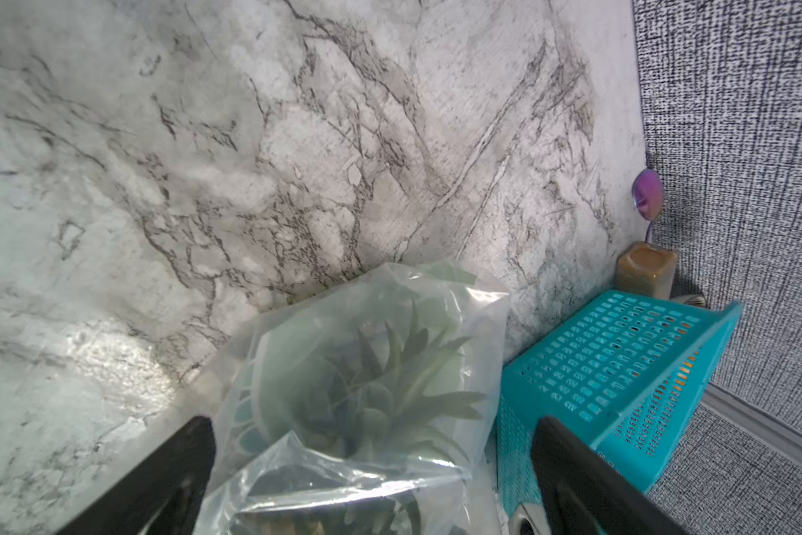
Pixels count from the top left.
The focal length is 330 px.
If the gripper were to line up with the teal basket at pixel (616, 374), would it shift left or right?

Right

What's the remaining forward stroke to the teal basket?

Approximately 5.9 in

